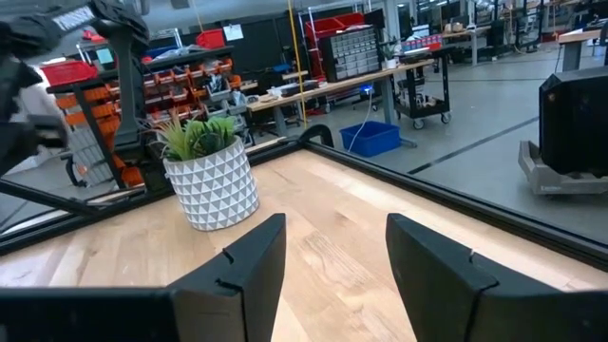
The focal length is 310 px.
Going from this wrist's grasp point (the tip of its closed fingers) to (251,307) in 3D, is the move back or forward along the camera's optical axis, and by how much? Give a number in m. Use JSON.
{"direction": "back", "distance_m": 0.044}

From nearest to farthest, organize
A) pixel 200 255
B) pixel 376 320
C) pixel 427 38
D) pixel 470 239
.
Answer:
pixel 376 320
pixel 470 239
pixel 200 255
pixel 427 38

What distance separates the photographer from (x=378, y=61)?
103.24 inches

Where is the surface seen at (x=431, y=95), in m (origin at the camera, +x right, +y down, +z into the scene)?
(1.413, -0.853, 3.424)

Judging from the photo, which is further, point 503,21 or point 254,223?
point 503,21

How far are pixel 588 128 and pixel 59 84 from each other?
315.6 cm

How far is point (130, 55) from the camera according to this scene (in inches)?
26.31

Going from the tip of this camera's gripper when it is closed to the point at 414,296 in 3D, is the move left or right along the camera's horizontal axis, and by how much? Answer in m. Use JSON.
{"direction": "right", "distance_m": 0.019}

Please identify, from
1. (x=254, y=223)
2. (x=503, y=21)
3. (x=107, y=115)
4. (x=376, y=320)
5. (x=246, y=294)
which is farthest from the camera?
(x=503, y=21)

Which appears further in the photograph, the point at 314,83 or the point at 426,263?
the point at 314,83

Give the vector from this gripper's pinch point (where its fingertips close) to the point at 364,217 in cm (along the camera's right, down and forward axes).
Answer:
(7.4, 4.6, 33.1)

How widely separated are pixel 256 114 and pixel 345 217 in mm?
2544

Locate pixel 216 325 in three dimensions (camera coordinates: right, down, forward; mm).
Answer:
(-14, 24, 47)

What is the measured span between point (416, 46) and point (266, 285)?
3.252 metres

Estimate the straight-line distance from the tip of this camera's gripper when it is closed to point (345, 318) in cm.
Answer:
21.4

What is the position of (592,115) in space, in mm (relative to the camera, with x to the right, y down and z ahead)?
(1381, -271, 1465)

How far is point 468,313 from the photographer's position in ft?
0.198

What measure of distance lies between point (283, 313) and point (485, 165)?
7.443 ft

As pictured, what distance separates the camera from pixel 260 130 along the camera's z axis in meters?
3.016

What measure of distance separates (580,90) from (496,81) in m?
3.314

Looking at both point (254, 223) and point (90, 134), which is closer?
point (254, 223)

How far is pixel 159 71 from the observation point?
198.7 cm

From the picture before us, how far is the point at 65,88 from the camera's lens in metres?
2.101

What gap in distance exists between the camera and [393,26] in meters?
4.226

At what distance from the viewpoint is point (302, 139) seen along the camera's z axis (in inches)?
31.60

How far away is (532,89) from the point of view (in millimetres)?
3582

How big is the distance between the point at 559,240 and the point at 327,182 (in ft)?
1.143
